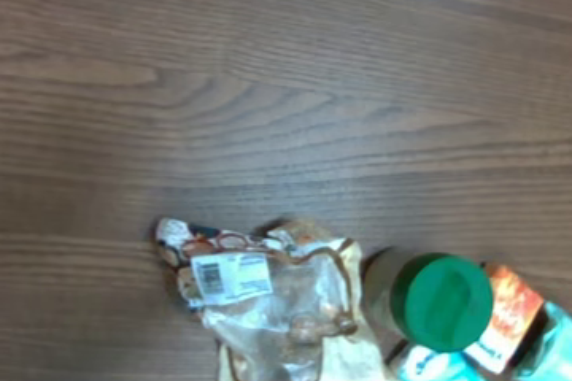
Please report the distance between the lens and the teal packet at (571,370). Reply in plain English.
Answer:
The depth is 438 mm.
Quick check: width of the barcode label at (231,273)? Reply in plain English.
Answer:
49 mm wide.
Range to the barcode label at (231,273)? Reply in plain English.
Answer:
Its depth is about 346 mm.
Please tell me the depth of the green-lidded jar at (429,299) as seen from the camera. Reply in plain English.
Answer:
338 mm, roughly.
